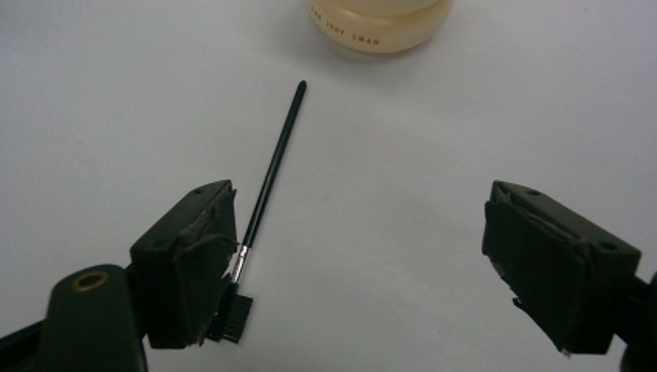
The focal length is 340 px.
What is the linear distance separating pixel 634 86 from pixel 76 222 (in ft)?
1.19

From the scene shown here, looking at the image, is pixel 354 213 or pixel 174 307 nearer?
pixel 174 307

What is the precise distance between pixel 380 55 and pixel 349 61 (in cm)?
2.2

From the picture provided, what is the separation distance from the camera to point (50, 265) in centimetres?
19.1

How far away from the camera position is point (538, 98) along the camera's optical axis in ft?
0.72

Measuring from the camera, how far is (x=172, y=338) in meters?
0.07

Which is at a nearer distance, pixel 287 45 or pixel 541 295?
pixel 541 295

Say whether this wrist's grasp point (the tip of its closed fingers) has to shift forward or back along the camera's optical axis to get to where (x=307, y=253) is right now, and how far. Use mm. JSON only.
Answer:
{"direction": "forward", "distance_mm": 78}

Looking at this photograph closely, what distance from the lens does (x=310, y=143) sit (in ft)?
0.70

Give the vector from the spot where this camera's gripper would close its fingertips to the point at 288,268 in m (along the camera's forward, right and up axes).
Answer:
(0.075, -0.030, -0.037)

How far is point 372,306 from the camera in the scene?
0.18 metres

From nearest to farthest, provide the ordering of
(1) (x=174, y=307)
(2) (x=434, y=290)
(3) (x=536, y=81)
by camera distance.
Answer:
(1) (x=174, y=307), (2) (x=434, y=290), (3) (x=536, y=81)

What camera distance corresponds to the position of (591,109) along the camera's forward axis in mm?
216

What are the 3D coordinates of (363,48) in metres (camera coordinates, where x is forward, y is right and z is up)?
(0.221, 0.024, 0.091)

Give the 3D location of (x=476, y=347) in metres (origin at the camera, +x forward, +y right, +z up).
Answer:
(0.170, 0.076, -0.082)

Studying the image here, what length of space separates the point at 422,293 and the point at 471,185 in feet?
0.23

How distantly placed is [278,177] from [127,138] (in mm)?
104

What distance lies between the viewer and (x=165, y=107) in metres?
0.23

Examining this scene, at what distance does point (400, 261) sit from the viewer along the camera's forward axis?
0.19 m

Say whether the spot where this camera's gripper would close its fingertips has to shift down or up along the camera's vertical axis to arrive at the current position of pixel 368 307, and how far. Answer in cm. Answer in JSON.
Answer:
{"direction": "down", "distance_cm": 5.6}

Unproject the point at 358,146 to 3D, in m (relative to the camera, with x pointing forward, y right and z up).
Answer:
(0.211, 0.020, 0.025)

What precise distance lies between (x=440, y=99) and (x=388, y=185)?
0.231ft

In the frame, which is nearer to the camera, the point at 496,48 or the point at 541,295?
the point at 541,295

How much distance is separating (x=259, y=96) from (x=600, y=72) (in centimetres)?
23.0

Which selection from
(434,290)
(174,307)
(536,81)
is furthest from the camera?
(536,81)

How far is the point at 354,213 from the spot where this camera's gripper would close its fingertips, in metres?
0.09

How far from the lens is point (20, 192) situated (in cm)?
20.7
